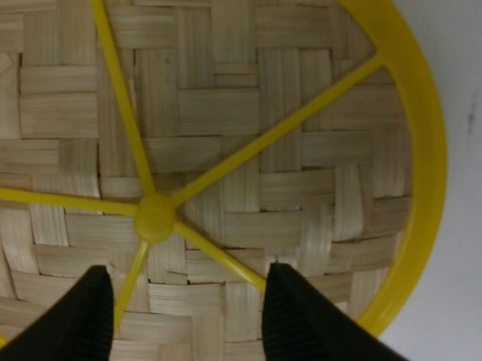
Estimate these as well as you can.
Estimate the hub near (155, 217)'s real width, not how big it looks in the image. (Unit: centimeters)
1.5
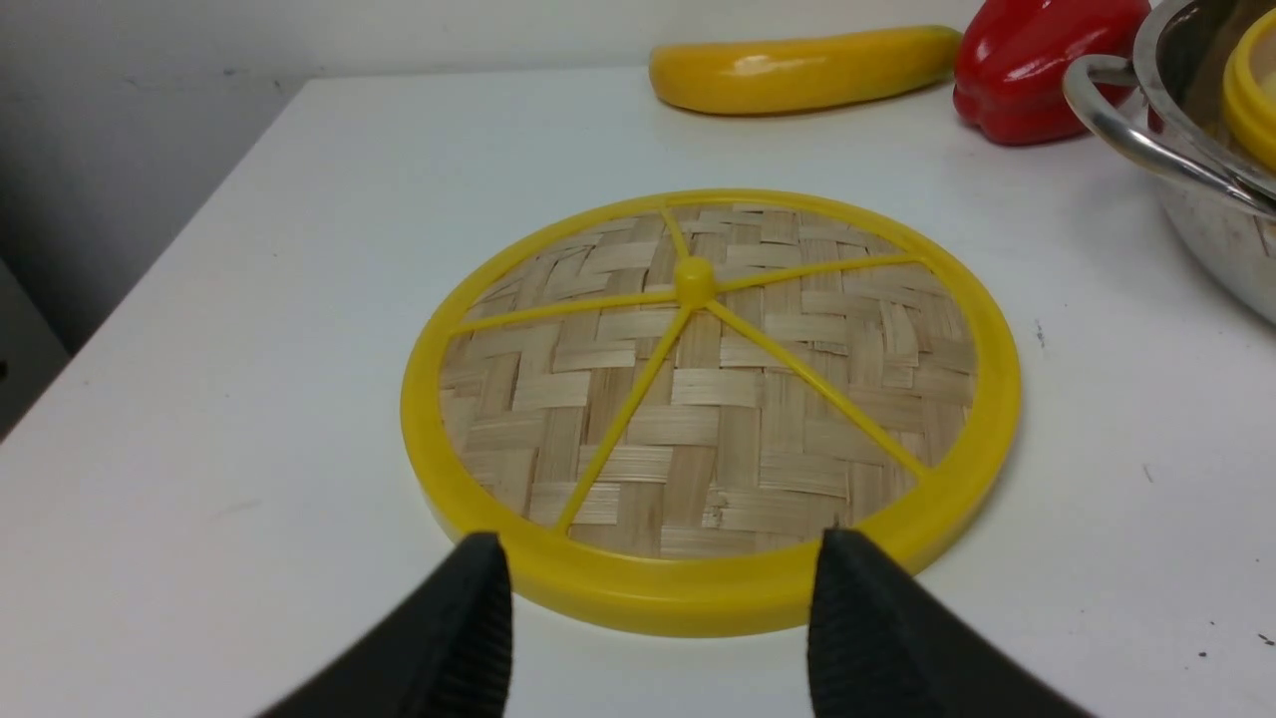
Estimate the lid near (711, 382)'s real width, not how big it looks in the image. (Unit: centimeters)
20.2
